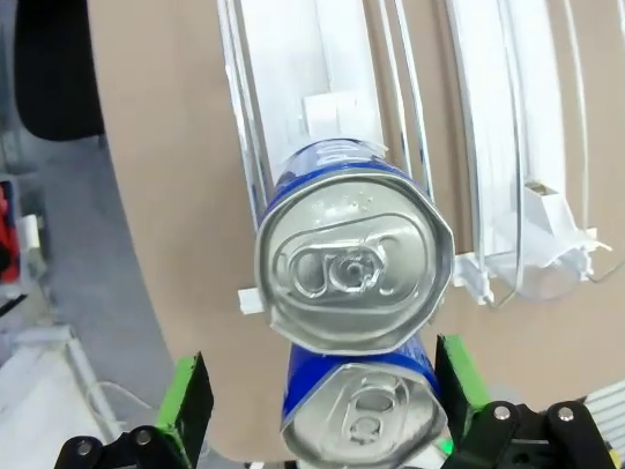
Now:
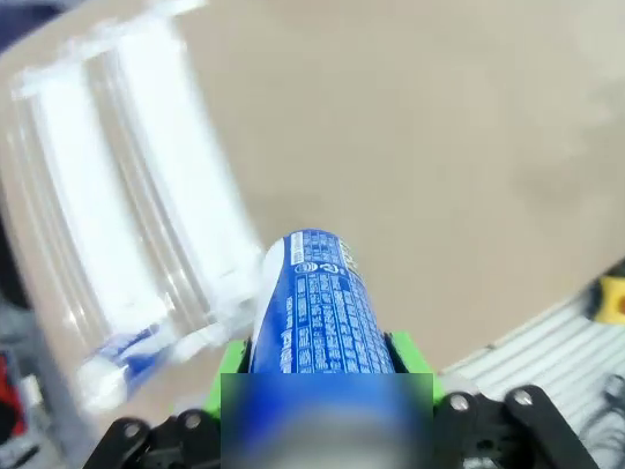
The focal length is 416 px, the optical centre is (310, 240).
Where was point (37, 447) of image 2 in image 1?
[25, 296]
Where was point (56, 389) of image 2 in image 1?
[59, 233]
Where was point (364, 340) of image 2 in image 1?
moved
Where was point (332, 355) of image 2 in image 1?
moved
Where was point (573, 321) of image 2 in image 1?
out of view
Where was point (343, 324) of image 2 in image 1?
moved
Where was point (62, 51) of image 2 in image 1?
out of view
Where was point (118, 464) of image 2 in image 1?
on the gripper
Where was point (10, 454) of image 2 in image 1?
out of view
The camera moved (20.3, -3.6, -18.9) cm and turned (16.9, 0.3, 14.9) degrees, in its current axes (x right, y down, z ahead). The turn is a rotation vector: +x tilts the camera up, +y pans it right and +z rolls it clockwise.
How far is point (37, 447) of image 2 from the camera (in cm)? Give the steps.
In image 1: (25, 296)
Lens distortion: too large to triangulate
Depth ≈ 128.4 cm
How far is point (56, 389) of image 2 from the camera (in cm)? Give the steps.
In image 1: (59, 233)
Lens distortion: too large to triangulate
Depth ≈ 131.6 cm
